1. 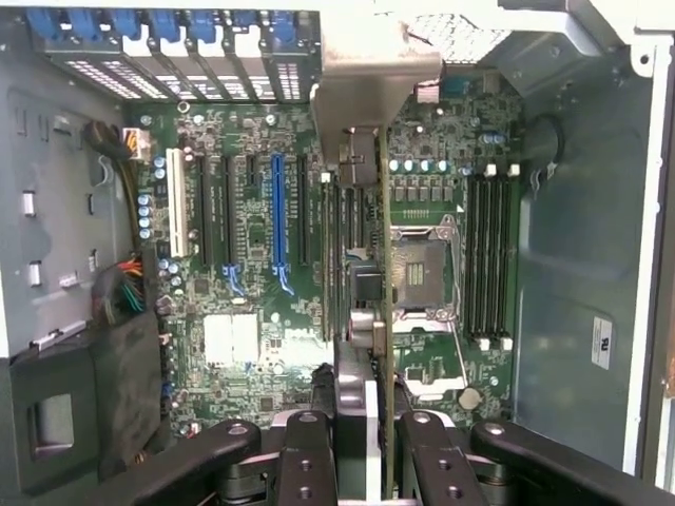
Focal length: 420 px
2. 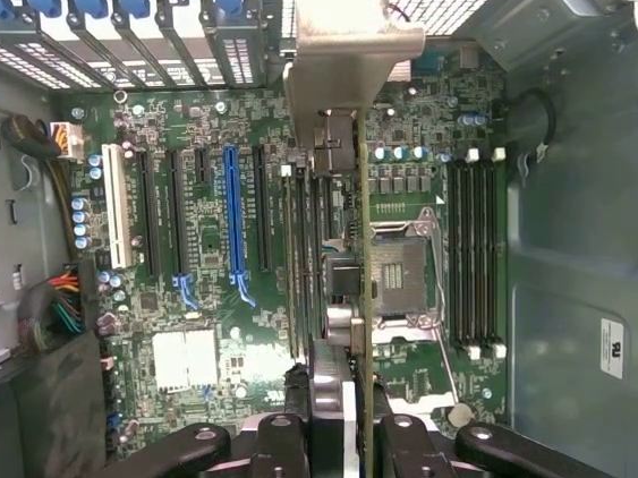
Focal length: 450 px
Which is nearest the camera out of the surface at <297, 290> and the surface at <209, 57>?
The surface at <209, 57>

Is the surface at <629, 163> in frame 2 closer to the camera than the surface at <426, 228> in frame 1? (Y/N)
Y

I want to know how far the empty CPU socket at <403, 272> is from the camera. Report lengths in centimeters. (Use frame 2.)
33.9 cm

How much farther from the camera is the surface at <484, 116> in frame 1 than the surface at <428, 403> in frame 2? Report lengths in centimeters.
4.9 cm

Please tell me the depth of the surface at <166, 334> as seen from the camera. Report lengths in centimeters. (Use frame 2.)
32.4 cm

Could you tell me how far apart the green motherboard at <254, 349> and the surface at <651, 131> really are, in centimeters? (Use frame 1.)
30.7 cm

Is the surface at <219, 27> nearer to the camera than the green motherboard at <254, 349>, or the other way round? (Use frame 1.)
The surface at <219, 27>

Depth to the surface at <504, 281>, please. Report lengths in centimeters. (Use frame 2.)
34.7 cm

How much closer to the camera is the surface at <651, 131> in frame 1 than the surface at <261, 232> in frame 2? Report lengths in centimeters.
11.9 cm

